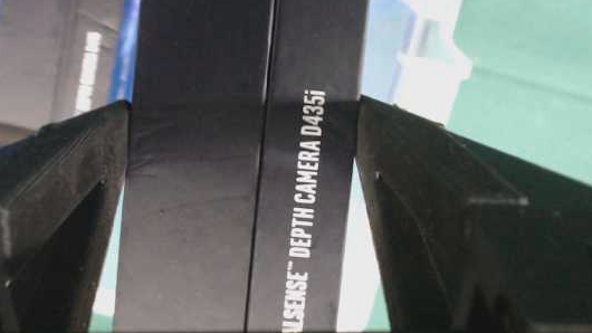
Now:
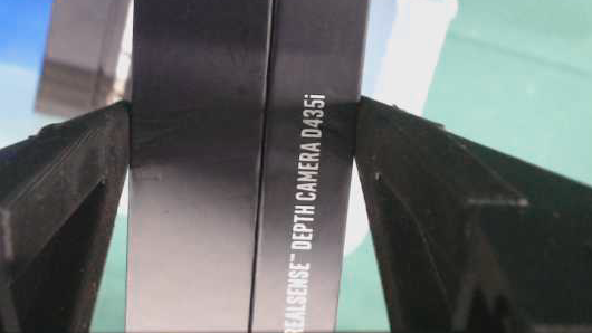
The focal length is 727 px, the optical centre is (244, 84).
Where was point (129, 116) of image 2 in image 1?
on the gripper
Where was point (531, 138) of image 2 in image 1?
hidden
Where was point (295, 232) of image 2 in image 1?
moved
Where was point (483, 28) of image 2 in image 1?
[490, 56]
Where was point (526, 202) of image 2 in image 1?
on the gripper
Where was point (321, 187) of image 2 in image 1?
moved
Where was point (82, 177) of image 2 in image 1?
on the gripper
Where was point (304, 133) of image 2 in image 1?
moved
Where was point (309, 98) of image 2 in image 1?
moved
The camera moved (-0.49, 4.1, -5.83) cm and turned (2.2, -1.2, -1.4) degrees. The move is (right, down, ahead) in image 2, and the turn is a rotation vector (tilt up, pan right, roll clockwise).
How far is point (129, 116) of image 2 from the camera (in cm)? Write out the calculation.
Match in image 1: it moves with the camera, so can't triangulate
Depth ≈ 14.6 cm
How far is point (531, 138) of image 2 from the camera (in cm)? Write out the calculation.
Match in image 1: hidden, so can't triangulate
Depth ≈ 49.5 cm
